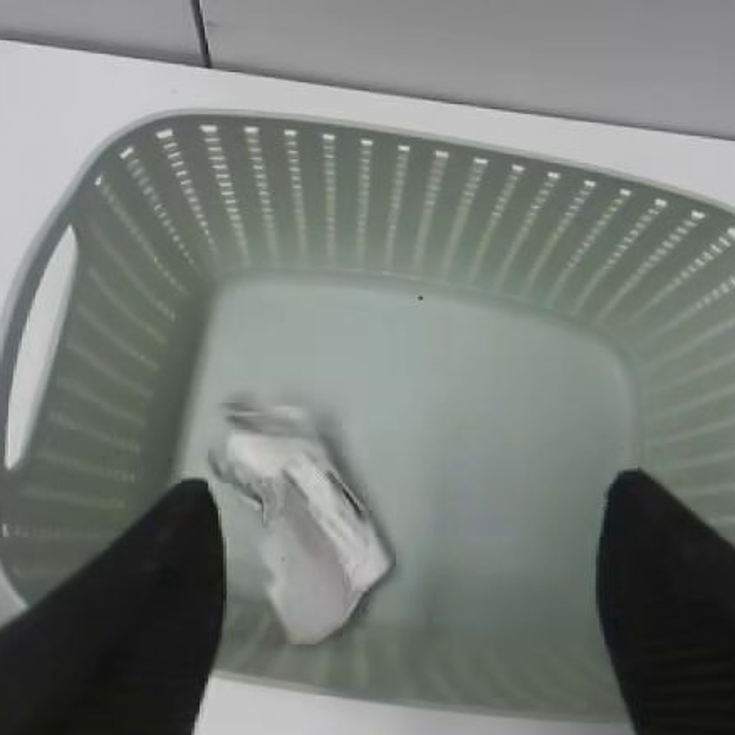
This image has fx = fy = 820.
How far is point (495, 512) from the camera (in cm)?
28.8
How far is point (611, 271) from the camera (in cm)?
26.9
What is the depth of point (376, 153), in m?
0.229
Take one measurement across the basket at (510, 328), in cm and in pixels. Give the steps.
Real span ~ 14.7 cm
Edge pixels: (371, 699), (457, 143)
Apparent span = sqrt((457 - 371)**2 + (699 - 143)**2) = 563 px
